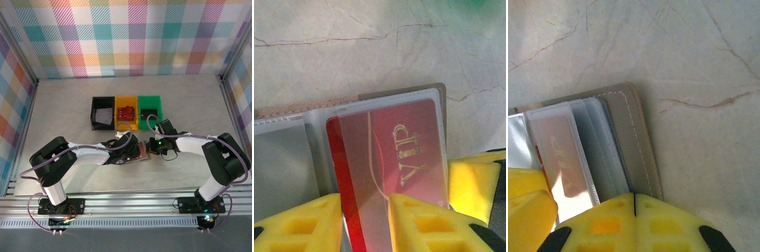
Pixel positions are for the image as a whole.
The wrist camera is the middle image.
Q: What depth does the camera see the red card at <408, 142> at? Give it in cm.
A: 10.6 centimeters
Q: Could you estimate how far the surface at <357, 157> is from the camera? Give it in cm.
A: 9.1 centimeters
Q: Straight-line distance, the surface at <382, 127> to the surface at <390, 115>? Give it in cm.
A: 0.8 centimeters
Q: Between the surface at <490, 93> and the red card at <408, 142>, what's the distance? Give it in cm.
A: 9.8 centimeters
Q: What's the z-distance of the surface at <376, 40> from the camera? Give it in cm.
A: 10.8 centimeters
